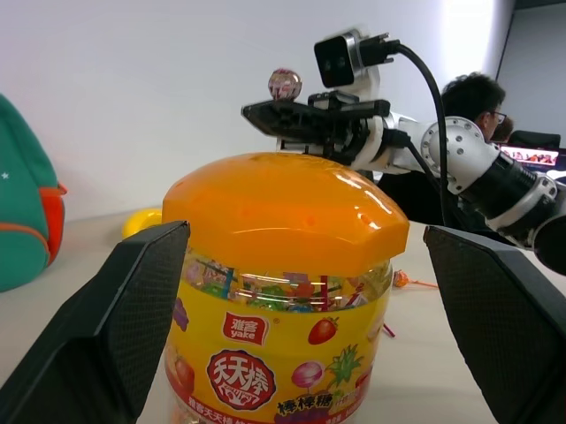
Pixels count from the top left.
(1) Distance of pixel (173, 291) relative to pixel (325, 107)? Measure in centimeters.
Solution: Approximately 23.8 cm
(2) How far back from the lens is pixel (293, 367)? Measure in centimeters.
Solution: Approximately 16.3 cm
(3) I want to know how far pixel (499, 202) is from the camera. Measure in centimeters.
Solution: Approximately 31.4 cm
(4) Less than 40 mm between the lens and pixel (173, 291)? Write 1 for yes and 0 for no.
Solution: 0
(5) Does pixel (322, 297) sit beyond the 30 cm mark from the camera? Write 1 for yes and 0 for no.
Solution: 0
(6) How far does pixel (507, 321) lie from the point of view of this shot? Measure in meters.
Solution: Approximately 0.067 m
